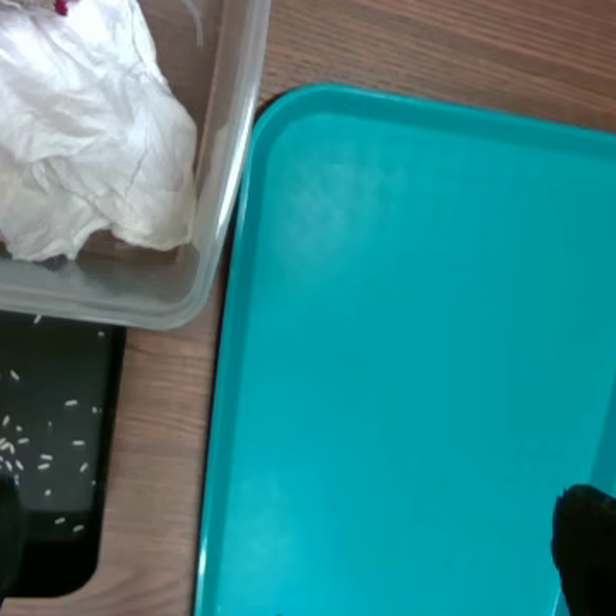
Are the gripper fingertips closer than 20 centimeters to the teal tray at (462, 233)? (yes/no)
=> No.
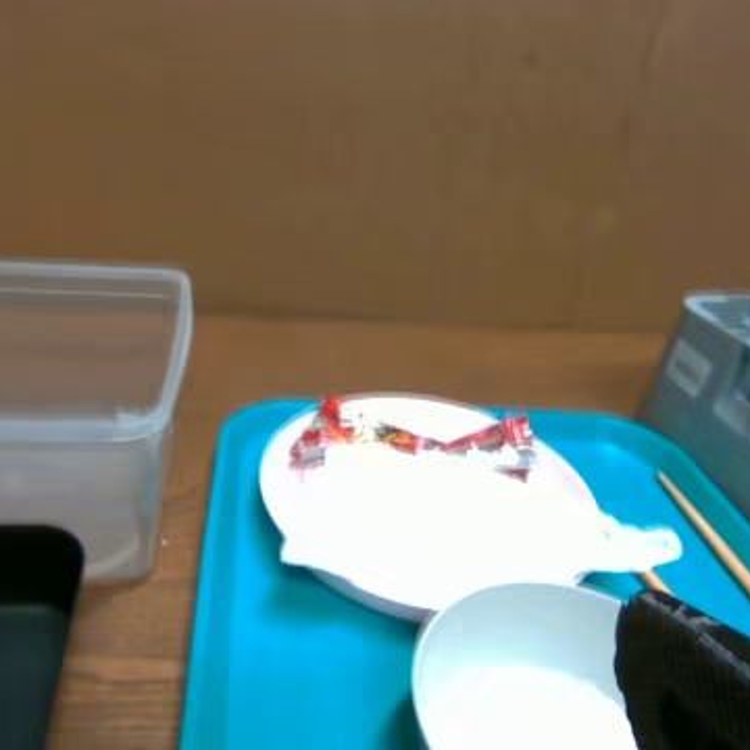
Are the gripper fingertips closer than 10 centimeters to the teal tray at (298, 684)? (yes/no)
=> No.
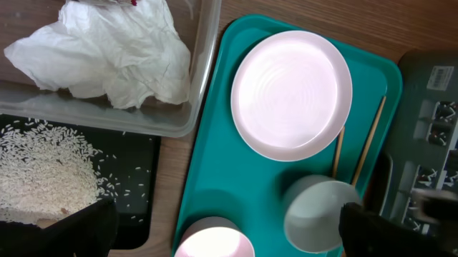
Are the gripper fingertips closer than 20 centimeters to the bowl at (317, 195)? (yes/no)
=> No.
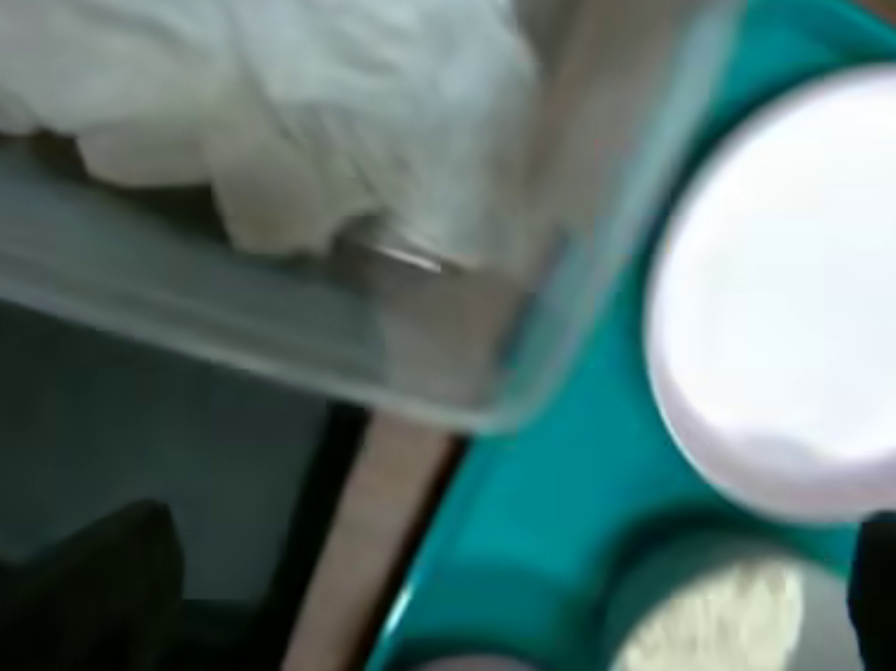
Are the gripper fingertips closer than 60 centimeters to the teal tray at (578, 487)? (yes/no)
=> Yes.
